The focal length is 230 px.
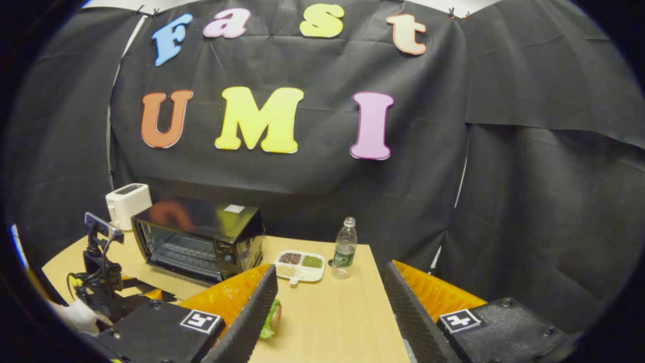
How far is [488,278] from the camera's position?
1.713ft

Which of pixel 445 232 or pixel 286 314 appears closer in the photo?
pixel 286 314

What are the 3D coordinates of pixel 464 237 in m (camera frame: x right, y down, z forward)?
(0.561, 0.254, 0.716)

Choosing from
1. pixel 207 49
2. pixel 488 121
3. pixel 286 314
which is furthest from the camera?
pixel 207 49

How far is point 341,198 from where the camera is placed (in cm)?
85.2

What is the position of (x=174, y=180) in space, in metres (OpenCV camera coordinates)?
(-0.645, -0.006, 0.805)

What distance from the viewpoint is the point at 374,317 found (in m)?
0.445

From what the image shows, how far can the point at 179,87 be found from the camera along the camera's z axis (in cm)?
73.0

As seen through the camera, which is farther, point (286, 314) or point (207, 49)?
point (207, 49)

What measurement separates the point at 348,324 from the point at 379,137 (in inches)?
27.70

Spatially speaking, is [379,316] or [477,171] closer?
[379,316]

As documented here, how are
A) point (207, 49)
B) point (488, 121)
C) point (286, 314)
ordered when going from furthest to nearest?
point (207, 49), point (488, 121), point (286, 314)

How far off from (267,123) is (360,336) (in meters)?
0.844

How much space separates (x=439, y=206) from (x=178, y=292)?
0.994 meters

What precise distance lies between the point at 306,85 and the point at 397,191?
0.592 metres

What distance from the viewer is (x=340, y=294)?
1.772ft

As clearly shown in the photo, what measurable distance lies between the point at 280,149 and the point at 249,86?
32.9 centimetres

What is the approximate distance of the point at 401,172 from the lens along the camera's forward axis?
2.687 ft

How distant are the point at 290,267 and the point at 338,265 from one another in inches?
5.99

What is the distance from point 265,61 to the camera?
29.99 inches

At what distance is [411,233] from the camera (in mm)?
865

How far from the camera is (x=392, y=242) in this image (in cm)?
88.0

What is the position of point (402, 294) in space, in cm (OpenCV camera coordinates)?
(4.5, 7.3, 10.4)
